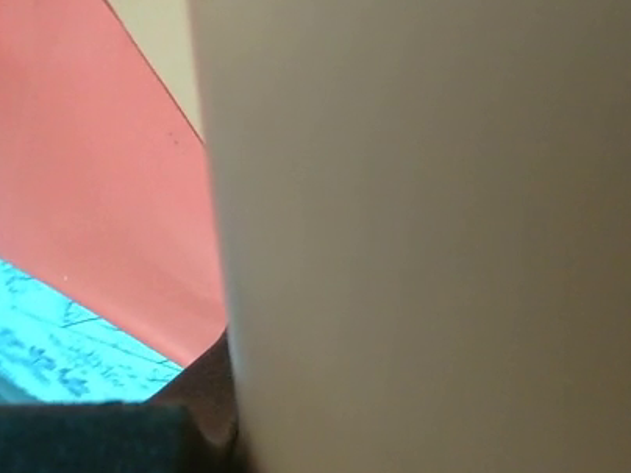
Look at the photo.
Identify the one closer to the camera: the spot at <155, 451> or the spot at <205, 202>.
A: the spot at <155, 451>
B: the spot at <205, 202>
A: the spot at <155, 451>

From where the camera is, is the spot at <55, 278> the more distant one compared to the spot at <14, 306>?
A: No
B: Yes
A: No

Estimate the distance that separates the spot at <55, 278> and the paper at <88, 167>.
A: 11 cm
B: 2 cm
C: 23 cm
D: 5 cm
D: 5 cm

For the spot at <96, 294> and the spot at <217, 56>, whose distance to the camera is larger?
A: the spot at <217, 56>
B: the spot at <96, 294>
B: the spot at <96, 294>

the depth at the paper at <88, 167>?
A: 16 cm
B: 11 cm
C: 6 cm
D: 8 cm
A: 16 cm

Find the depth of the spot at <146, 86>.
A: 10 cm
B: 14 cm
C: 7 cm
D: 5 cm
B: 14 cm

